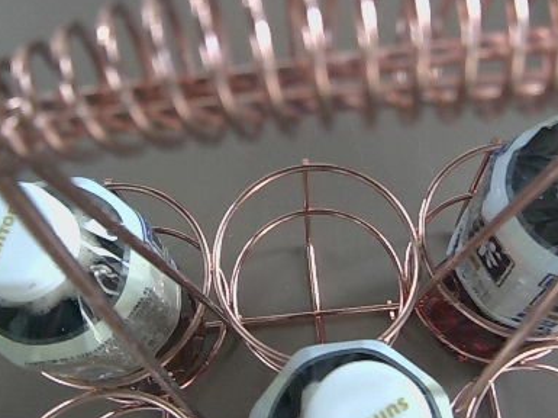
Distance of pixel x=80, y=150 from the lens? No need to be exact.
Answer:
9 cm
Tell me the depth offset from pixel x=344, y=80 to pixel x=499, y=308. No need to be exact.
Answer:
18 cm
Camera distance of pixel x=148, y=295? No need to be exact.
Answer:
23 cm
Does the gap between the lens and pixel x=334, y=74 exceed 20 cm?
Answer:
no
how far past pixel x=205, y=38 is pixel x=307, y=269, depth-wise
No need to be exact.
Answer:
30 cm
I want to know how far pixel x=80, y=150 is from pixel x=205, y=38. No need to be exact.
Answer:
2 cm
